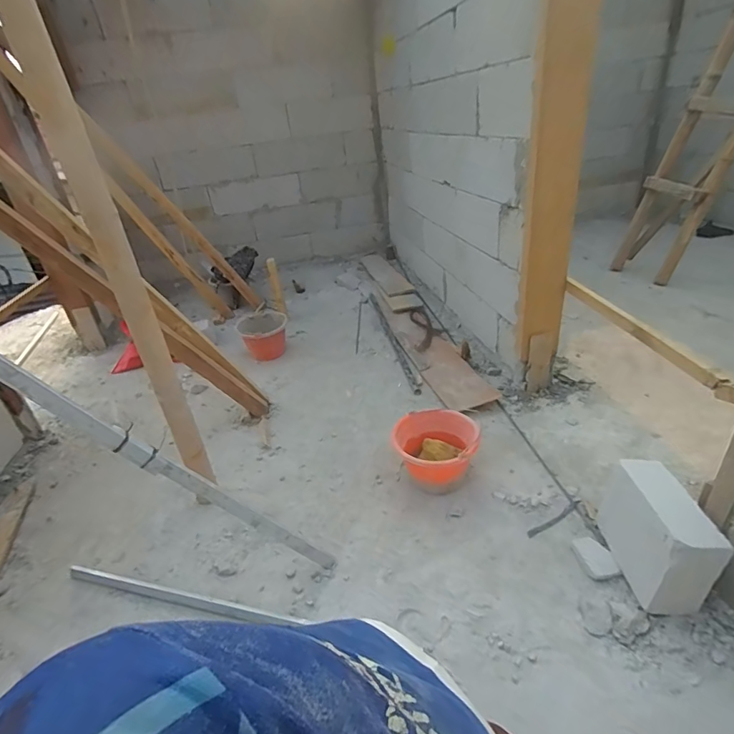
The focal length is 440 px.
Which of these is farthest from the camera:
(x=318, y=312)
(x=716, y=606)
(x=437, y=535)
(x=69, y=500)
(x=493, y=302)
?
(x=318, y=312)

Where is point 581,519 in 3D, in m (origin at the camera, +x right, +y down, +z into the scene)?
(0.552, 0.390, 1.141)

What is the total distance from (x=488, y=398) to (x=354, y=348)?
0.765 metres

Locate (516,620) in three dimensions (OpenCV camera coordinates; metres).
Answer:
(0.322, 0.544, 0.954)

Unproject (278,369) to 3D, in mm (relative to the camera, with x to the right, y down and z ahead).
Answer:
(-409, 12, 2059)

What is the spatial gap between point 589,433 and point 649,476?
482mm

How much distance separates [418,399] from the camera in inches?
67.87

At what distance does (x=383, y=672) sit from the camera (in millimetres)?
240

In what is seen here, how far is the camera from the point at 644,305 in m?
2.196

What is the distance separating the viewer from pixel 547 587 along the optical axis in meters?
1.005

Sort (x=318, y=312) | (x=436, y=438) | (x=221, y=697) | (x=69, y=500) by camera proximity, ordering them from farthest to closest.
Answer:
(x=318, y=312)
(x=69, y=500)
(x=436, y=438)
(x=221, y=697)

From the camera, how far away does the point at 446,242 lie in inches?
90.22

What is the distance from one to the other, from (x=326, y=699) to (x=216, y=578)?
1.119 meters

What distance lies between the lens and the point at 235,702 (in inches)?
5.39

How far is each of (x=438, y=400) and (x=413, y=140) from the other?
1682 mm

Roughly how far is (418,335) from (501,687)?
5.012 ft

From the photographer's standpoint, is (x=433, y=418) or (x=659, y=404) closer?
(x=433, y=418)

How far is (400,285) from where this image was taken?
277.6cm

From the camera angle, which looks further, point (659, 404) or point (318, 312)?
point (318, 312)

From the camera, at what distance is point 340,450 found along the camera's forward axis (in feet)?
4.983

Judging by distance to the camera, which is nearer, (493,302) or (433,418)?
(433,418)

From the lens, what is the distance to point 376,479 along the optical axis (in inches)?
54.06

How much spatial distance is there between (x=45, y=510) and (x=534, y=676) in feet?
4.963
